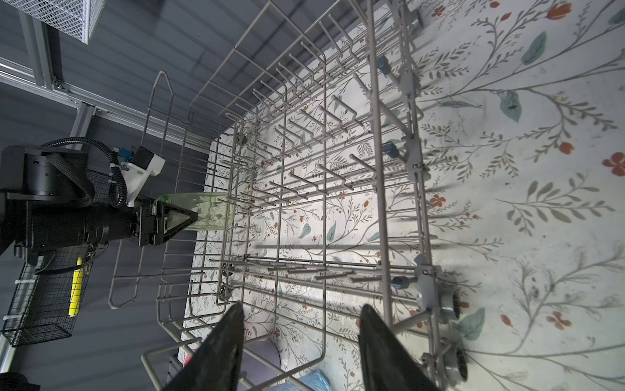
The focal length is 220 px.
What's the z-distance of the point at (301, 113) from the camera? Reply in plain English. Somewhere near 0.474 metres.
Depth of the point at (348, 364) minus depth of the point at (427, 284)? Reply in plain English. Looks like 0.117 metres.
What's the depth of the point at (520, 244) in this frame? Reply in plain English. It's roughly 0.200 metres from the lens.
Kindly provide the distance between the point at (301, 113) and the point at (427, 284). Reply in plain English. roughly 0.389 metres
